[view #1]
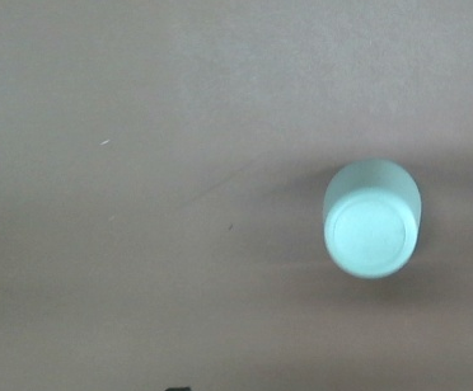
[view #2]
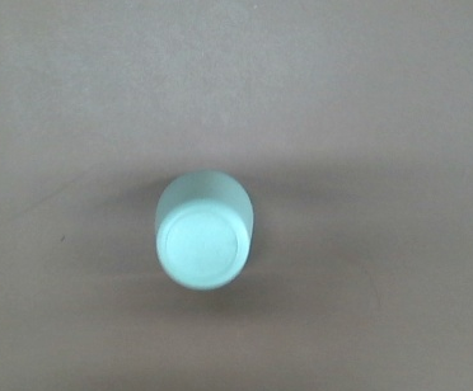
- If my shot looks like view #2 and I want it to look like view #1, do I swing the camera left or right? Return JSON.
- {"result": "left"}
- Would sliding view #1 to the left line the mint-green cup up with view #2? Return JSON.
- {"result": "yes"}
